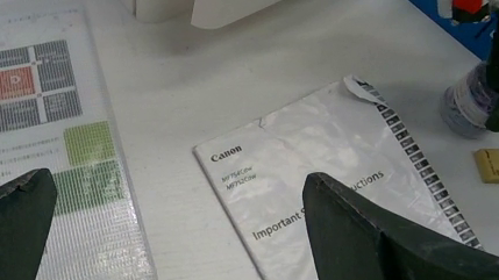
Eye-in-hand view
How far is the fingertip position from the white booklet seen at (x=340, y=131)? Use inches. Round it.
approx. 12 in

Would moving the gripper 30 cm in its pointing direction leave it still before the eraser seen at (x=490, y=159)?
no

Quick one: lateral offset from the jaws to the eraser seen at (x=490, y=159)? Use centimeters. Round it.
right by 29 cm

